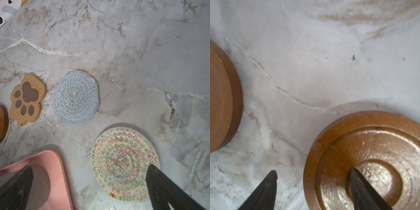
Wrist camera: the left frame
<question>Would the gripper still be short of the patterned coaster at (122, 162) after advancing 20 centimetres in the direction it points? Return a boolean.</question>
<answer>false</answer>
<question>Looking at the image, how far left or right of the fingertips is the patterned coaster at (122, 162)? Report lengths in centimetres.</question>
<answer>5.2 centimetres right</answer>
